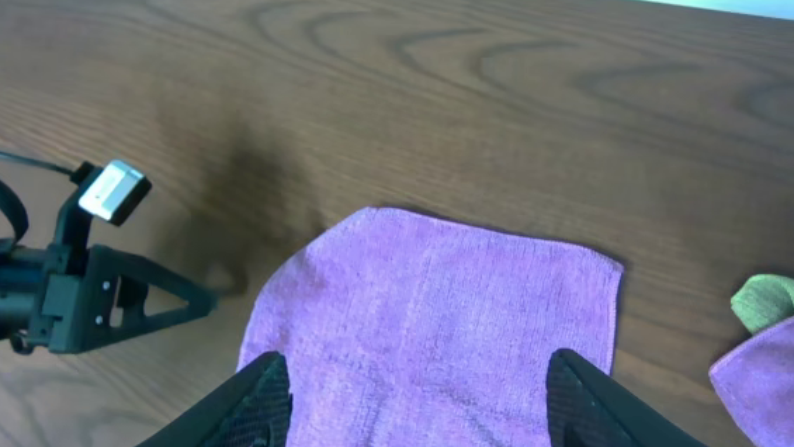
Question: Give the along-axis distance from the fingertip plane to the purple cloth seen at 420,311. Give it in meters. Leave out the unit.
Answer: 0.247

Question: Please report the left/right offset of the purple cloth seen at 420,311 from the gripper. Give it in meters. Leave out the unit. Count right as positive.
Answer: 0.006

